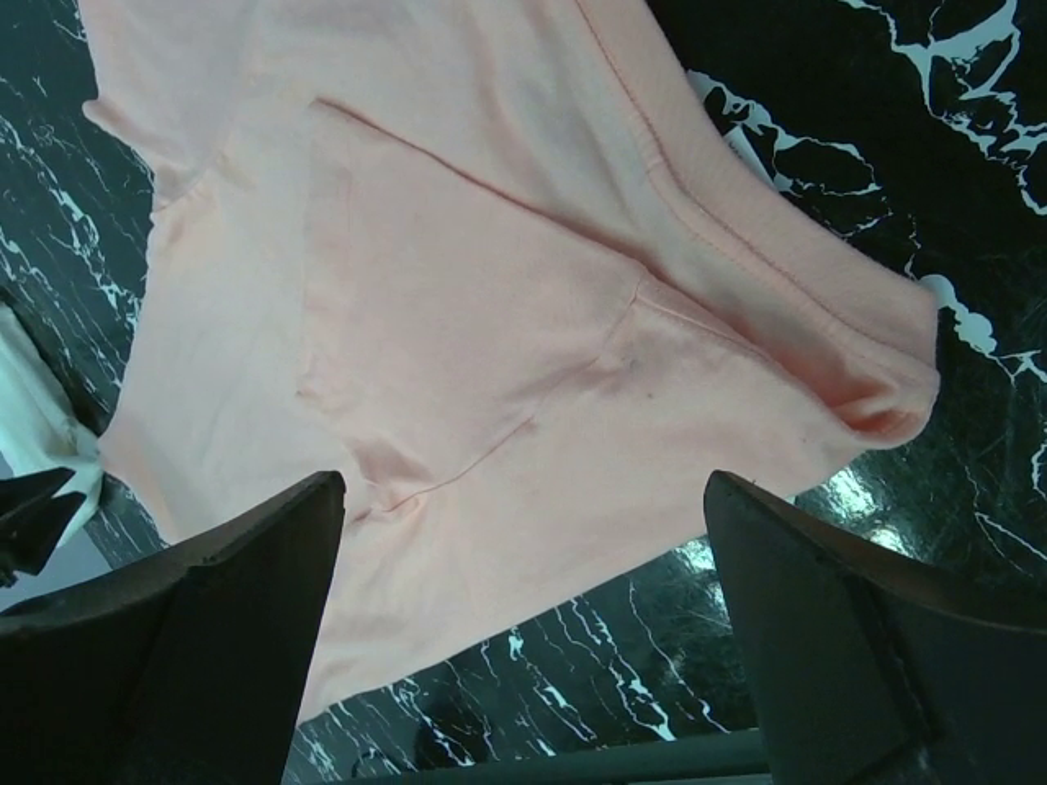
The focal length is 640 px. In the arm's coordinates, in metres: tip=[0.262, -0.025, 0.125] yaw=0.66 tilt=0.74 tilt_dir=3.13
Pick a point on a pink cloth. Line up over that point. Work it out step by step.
Pink cloth: pixel (470, 269)
Where the gripper would land: (688, 356)
Error right in the picture ≈ -0.103 m
Error up in the picture ≈ 0.016 m
Picture right, in the arm's axes = (cos(yaw), sin(yaw)) = (cos(0.66), sin(0.66)) = (0.790, 0.613)
Picture up, in the arm's axes = (-sin(yaw), cos(yaw)) = (-0.613, 0.790)
Move = error right · picture right + error up · picture up = -0.103 · (0.790, 0.613) + 0.016 · (-0.613, 0.790) = (-0.091, -0.050) m
Target = tip + move = (0.262, -0.025) + (-0.091, -0.050) = (0.171, -0.075) m
Length of the move = √((-0.091)² + (-0.050)²) = 0.104 m
Lined up before the move (within 0.02 m)? 0.104 ≥ 0.02, so no
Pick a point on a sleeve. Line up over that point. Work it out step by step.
Sleeve: pixel (169, 58)
Where the gripper would land: (688, 356)
Error right in the picture ≈ -0.306 m
Error up in the picture ≈ 0.105 m
Picture right, in the arm's axes = (cos(yaw), sin(yaw)) = (cos(0.66), sin(0.66)) = (0.790, 0.613)
Picture up, in the arm's axes = (-sin(yaw), cos(yaw)) = (-0.613, 0.790)
Move = error right · picture right + error up · picture up = -0.306 · (0.790, 0.613) + 0.105 · (-0.613, 0.790) = (-0.306, -0.105) m
Target = tip + move = (0.262, -0.025) + (-0.306, -0.105) = (-0.044, -0.130) m
Length of the move = √((-0.306)² + (-0.105)²) = 0.324 m
Lined up before the move (within 0.02 m)? 0.324 ≥ 0.02, so no
